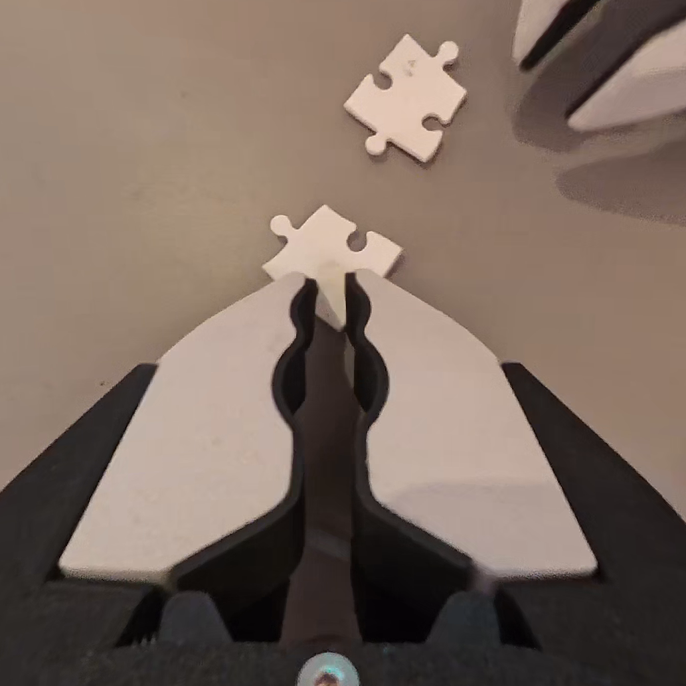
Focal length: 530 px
camera-to-spot at pixel (442, 519) distance = 7 centimetres
the spot at pixel (81, 325) depth value = 15 centimetres
range the spot at pixel (406, 279) to the spot at pixel (23, 325) = 11 centimetres
the spot at pixel (23, 325) distance from lens = 15 centimetres
the spot at pixel (442, 519) ↔ the spot at pixel (81, 325) distance = 12 centimetres
the spot at pixel (467, 188) camera depth = 15 centimetres
